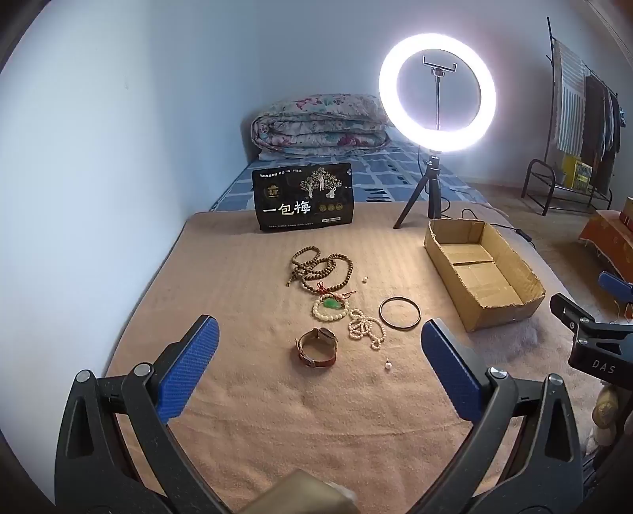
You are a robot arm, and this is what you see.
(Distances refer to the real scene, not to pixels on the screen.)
Straight-line distance, the point at column 400, row 267 to the point at column 458, row 67: 44.3 centimetres.
Of the point at column 322, row 141 and the point at column 289, row 400, the camera is closer to the point at column 289, row 400.
In the real scene, the point at column 447, row 83 and the point at column 356, row 410 are separated by 58.6 centimetres, point to point.
